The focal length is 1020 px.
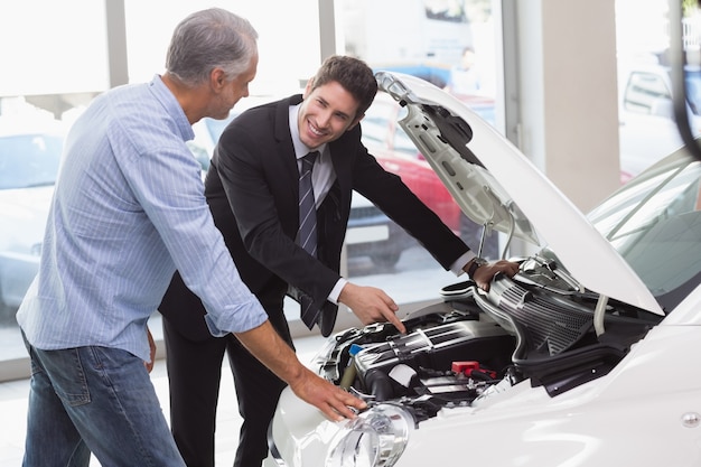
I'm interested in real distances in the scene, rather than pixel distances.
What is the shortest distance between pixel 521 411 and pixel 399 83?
817mm

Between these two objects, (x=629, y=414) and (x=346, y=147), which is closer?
(x=629, y=414)

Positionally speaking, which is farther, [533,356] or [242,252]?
[242,252]

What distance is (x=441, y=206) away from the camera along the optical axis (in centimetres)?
670

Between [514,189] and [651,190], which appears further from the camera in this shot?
[651,190]

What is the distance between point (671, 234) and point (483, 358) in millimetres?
537

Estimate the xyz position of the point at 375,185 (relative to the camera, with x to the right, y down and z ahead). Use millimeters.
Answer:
(75, -143, 3025)

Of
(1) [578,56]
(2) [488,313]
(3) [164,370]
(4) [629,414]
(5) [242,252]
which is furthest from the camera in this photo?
(1) [578,56]

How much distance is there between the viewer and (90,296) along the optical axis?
2.03 metres

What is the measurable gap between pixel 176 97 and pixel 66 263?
403 millimetres

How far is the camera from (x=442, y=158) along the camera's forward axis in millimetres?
2764

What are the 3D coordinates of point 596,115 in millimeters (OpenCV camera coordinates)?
(1604, -767, 6664)

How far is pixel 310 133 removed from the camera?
269cm

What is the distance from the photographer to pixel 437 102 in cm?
217

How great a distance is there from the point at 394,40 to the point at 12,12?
230 cm

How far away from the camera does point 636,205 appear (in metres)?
2.65

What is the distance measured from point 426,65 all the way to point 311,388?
463 centimetres

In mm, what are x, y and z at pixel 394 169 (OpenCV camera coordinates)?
(282, -407, 6504)

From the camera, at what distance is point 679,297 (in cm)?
209

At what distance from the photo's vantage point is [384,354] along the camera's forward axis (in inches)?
96.3

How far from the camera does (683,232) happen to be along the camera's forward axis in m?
2.38

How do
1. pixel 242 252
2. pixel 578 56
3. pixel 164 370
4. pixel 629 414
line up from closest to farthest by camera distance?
1. pixel 629 414
2. pixel 242 252
3. pixel 164 370
4. pixel 578 56

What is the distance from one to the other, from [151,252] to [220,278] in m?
0.17
